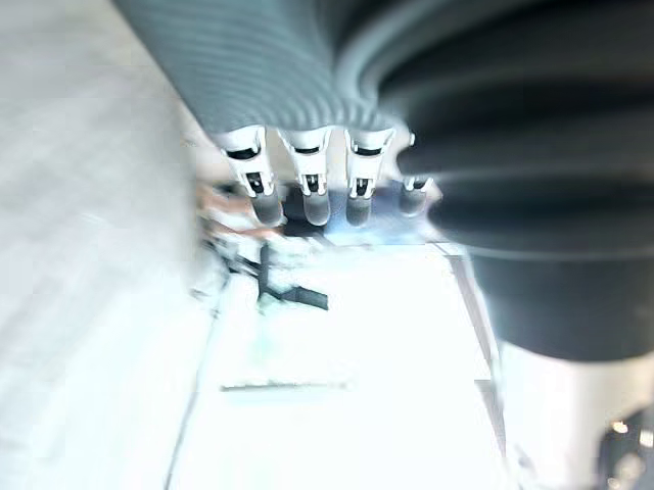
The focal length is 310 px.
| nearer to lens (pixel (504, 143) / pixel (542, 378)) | pixel (504, 143) |
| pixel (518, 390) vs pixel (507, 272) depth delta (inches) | 1 |
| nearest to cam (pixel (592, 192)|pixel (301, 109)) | pixel (592, 192) |
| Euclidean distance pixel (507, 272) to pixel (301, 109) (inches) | 3 |
